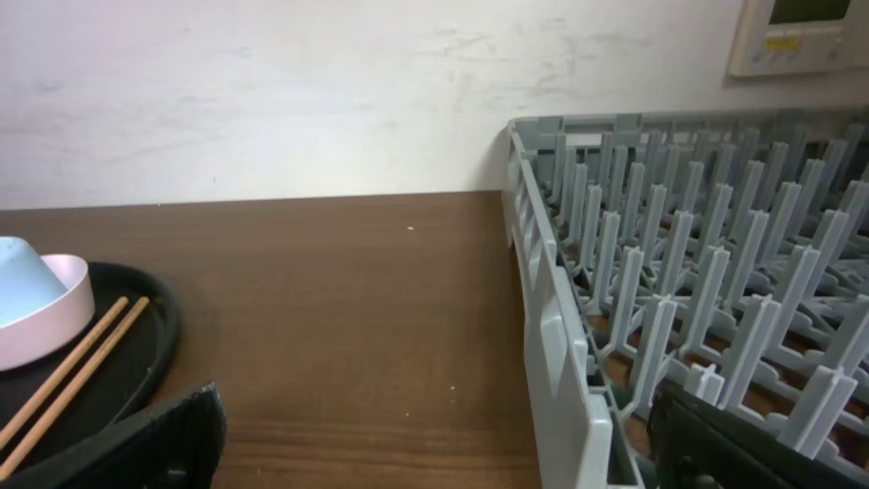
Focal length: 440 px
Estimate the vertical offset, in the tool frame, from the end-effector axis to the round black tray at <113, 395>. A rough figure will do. Down 17cm.
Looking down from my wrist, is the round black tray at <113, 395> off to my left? yep
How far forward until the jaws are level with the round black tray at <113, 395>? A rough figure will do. Roughly 17cm.
